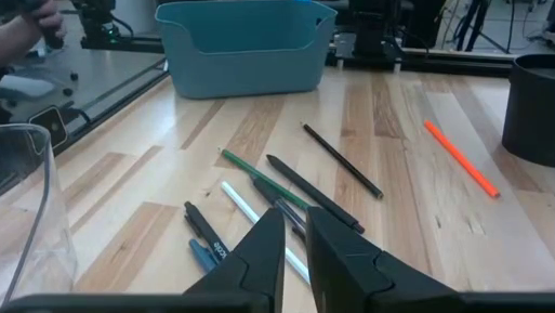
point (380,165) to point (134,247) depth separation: 0.120 m
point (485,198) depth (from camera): 0.354 m
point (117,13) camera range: 0.811 m
